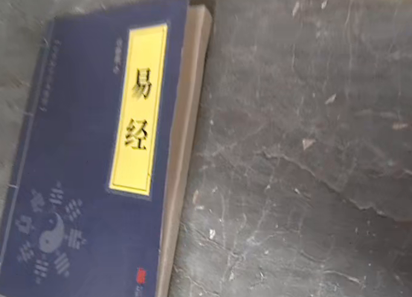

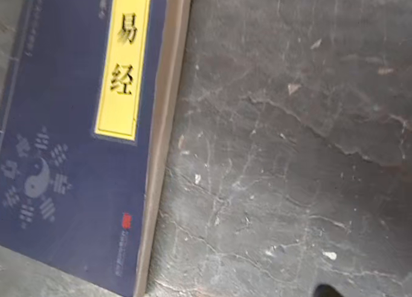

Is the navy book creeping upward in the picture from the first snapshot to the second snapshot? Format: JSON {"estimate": "yes"}
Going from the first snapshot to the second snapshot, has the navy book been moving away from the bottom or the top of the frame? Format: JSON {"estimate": "the bottom"}
